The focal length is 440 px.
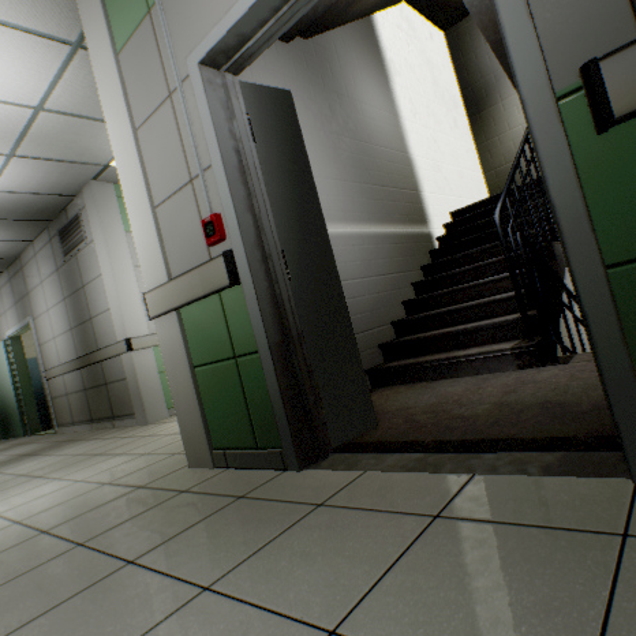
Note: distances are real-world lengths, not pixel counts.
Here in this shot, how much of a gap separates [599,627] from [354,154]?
4411 mm

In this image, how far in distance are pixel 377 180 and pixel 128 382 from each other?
4145 mm

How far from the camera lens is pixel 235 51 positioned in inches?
85.2

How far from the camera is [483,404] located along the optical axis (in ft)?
7.93

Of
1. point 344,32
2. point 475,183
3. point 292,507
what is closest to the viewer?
point 292,507

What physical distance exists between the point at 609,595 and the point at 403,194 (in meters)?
4.78

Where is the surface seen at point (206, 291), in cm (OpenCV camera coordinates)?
(-59, -15, 239)

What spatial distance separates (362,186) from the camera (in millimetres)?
4539

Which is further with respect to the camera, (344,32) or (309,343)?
(344,32)

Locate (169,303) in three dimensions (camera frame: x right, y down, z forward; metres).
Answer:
(-0.88, -0.09, 2.66)

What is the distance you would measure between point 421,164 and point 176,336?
4.28m

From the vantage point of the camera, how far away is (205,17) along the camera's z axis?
214cm

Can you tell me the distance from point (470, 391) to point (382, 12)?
18.1 ft

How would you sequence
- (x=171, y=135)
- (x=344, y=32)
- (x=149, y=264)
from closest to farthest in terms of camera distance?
1. (x=171, y=135)
2. (x=149, y=264)
3. (x=344, y=32)

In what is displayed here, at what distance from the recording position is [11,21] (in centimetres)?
313

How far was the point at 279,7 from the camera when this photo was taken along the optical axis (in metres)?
1.93

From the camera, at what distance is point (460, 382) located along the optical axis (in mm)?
3157

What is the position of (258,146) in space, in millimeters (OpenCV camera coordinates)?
(-323, -951, 2402)

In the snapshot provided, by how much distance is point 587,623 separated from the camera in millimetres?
798

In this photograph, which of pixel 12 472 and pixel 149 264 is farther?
pixel 12 472

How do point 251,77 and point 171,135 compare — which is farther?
point 251,77

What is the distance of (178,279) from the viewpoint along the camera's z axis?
256cm

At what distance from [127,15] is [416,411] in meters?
2.94
